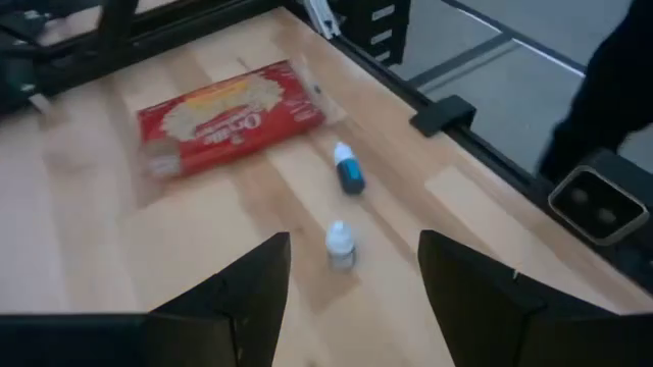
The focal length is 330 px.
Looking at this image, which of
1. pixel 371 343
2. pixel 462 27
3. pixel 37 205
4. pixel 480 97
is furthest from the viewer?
pixel 462 27

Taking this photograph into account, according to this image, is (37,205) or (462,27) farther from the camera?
(462,27)

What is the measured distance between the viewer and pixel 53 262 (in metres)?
0.248

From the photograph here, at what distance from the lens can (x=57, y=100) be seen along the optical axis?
1.204ft

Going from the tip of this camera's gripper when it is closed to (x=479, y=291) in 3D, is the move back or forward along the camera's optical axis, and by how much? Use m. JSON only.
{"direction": "back", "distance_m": 0.037}

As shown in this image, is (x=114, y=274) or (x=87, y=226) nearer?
(x=114, y=274)

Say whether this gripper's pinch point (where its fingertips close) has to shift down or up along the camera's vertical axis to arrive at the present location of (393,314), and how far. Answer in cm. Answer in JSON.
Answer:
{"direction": "down", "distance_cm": 6.2}

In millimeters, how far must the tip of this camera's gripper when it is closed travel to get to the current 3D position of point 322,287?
124

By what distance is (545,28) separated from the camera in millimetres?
1639

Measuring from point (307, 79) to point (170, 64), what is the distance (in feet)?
0.577

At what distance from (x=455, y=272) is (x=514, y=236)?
183 mm

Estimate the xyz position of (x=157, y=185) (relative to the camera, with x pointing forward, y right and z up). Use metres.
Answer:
(0.285, -0.148, 0.001)

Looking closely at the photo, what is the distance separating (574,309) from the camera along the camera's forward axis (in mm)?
59

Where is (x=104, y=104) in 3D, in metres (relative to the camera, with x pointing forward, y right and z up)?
(0.357, -0.245, 0.090)

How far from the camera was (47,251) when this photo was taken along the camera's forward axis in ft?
0.834

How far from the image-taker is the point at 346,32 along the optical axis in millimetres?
532

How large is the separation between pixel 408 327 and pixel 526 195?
138 millimetres

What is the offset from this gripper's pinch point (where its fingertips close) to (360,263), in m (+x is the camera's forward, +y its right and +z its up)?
(0.121, 0.012, -0.035)

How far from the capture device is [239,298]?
6.3cm

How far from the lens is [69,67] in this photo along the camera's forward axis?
0.367 m

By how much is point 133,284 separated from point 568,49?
1.942 m

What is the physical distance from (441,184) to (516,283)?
0.203 m

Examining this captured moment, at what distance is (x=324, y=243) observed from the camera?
0.242 metres

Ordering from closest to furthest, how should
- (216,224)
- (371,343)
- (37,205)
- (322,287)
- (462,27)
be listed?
(371,343) < (322,287) < (216,224) < (37,205) < (462,27)

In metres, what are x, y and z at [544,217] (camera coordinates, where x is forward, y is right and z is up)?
(0.240, 0.158, -0.023)

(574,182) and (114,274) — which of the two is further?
(114,274)

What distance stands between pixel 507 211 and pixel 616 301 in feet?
0.268
